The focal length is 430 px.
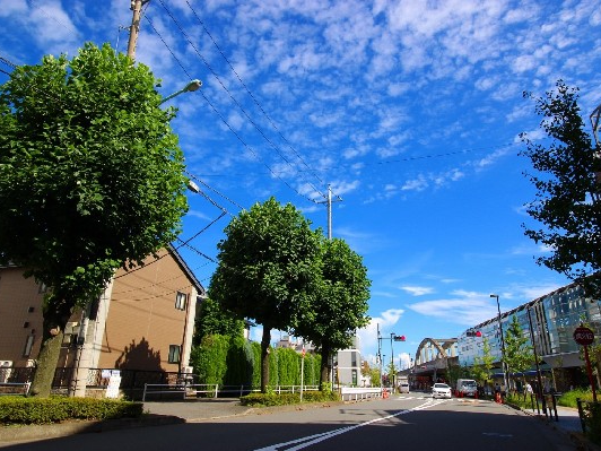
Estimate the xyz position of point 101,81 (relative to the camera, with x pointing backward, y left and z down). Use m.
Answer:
(-10.70, 4.87, -3.51)

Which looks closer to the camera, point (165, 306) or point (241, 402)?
point (241, 402)

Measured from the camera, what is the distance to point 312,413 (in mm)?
18647

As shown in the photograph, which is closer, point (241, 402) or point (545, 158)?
point (545, 158)

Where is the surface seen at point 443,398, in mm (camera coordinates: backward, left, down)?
(-46242, -15519, 18768)

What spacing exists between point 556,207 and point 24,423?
12940 mm

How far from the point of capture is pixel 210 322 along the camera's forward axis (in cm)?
4161

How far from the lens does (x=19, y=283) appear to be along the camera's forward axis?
26345 mm

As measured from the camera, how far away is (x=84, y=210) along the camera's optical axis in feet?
31.4

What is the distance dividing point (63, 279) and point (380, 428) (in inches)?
366

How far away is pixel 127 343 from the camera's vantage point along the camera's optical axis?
81.5ft

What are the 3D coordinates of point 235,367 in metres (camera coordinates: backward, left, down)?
(-29.67, 4.44, 9.77)

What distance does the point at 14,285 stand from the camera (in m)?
26.5

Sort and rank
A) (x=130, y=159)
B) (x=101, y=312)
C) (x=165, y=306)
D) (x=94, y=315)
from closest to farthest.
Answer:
(x=130, y=159) < (x=94, y=315) < (x=101, y=312) < (x=165, y=306)

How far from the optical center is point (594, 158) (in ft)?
35.2

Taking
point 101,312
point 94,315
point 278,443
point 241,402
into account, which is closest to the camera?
point 278,443

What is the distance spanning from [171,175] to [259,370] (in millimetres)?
24147

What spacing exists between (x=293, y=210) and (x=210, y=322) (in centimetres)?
2398

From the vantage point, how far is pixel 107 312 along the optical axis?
23.3m

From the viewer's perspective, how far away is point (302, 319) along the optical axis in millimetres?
21772

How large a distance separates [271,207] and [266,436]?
43.0 ft

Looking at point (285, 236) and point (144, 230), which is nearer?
point (144, 230)

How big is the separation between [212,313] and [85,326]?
22.8 m
